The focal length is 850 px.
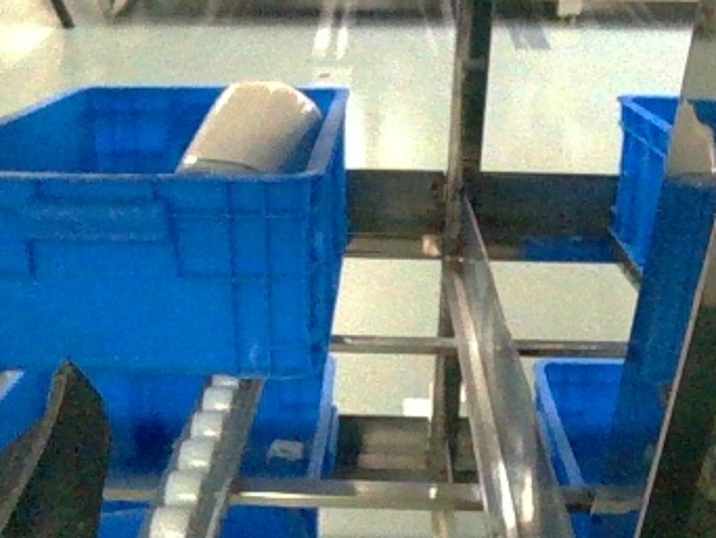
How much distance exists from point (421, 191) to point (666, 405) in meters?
0.808

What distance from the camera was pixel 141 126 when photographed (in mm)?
996

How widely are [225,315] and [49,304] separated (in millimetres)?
132

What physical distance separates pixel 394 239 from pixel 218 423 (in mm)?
460

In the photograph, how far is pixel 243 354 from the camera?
656mm

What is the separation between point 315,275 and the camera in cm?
65.9

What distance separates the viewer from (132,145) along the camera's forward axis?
1003mm

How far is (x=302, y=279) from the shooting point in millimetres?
635

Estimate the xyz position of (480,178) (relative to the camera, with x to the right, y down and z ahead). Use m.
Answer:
(0.148, -0.110, 1.011)

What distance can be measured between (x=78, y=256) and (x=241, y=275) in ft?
0.393

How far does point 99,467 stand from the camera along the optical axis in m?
0.101

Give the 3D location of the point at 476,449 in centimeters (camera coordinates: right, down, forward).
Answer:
(8.5, 13.0, 61.4)

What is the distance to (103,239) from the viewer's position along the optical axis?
61.9cm

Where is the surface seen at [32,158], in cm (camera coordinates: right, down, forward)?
(-32.7, -11.3, 85.7)

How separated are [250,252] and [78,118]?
0.443 metres

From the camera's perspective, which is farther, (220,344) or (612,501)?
(220,344)

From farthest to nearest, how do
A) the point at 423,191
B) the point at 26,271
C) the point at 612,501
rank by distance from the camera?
the point at 423,191, the point at 26,271, the point at 612,501

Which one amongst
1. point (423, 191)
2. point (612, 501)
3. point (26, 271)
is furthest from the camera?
point (423, 191)

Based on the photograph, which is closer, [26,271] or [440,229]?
[26,271]

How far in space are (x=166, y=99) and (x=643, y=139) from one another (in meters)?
0.542

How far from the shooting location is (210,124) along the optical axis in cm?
91.0

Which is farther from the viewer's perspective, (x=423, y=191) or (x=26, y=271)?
(x=423, y=191)

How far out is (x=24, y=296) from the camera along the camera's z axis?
644 mm
